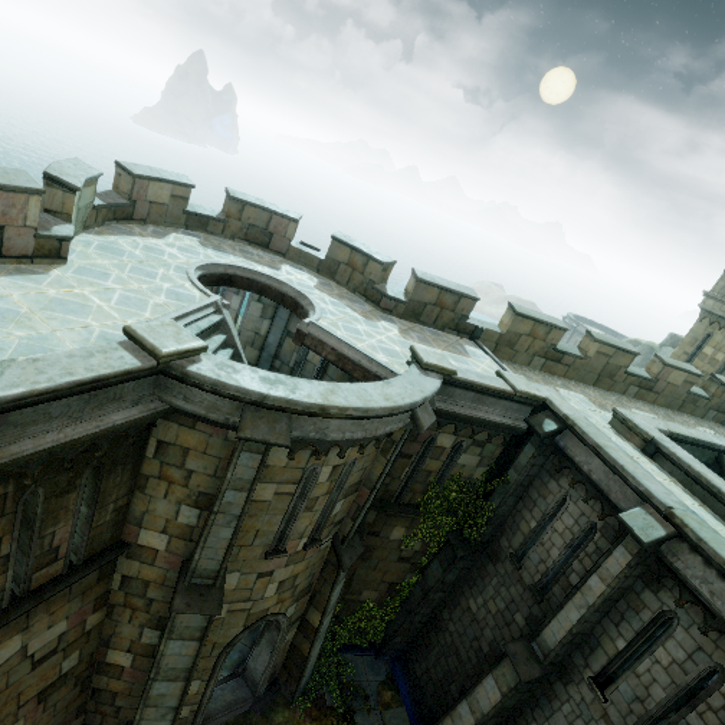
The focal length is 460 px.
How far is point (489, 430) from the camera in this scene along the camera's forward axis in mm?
13282

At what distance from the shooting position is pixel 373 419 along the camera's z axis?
352 inches

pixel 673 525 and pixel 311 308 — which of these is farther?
pixel 311 308

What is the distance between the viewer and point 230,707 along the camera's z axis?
12524mm

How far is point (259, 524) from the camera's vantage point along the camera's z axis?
936 cm

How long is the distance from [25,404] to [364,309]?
1006cm

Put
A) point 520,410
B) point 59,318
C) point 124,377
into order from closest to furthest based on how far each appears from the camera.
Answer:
point 124,377, point 59,318, point 520,410

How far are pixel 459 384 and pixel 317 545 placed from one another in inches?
209

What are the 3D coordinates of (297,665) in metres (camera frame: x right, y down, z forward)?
(-1.90, 8.59, 13.19)

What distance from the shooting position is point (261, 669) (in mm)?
12687

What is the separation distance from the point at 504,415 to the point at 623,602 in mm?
4789

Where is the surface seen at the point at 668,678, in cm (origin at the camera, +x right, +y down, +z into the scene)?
(579, 602, 944)

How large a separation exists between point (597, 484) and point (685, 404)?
1244 centimetres

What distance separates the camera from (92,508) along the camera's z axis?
7676 millimetres

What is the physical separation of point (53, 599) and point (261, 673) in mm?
6909

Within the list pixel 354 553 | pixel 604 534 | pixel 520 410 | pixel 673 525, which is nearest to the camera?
pixel 673 525

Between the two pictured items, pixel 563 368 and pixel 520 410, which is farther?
pixel 563 368

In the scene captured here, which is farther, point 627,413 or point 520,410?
point 627,413

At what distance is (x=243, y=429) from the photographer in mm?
7335

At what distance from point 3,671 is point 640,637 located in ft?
39.8

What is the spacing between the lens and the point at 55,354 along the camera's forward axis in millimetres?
5938

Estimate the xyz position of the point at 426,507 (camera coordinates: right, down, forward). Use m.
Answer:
(1.83, 4.25, 13.86)

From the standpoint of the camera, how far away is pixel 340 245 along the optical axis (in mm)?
15272
